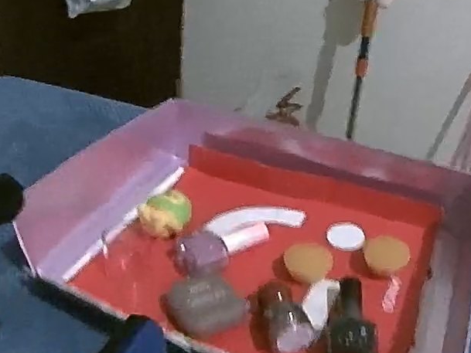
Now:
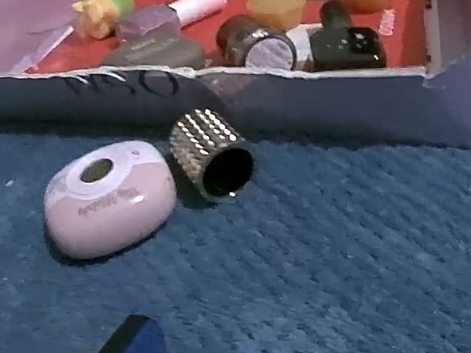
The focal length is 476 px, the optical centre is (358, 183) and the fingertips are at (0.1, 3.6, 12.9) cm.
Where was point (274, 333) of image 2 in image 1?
out of view
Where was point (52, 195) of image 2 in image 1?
out of view
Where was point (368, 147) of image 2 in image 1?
out of view
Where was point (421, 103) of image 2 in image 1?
out of view
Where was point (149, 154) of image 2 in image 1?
out of view
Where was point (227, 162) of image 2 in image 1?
out of view
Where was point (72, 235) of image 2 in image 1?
out of view
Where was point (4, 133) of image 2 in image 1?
[77, 318]
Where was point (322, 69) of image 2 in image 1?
out of view
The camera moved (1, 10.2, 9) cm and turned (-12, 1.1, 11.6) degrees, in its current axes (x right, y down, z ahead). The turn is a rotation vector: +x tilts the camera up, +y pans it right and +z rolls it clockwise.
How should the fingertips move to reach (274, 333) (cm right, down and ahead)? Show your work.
In image 1: out of view, so can't triangulate
Estimated depth ≈ 13.4 cm
Right of the camera ≈ -2.5 cm
Down from the camera ≈ 4.4 cm
Offset = (right, down, depth) - fingertips = (-2.5, 4.4, 13.4) - (0.1, 3.6, 12.9) = (-2.6, 0.8, 0.5) cm
Between the fingers? maybe
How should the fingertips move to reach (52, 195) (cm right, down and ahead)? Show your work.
In image 1: out of view, so can't triangulate
Estimated depth ≈ 14.3 cm
Right of the camera ≈ -10.8 cm
Down from the camera ≈ 0.5 cm
Offset = (right, down, depth) - fingertips = (-10.8, 0.5, 14.3) - (0.1, 3.6, 12.9) = (-10.9, -3.1, 1.4) cm
Between the fingers? no
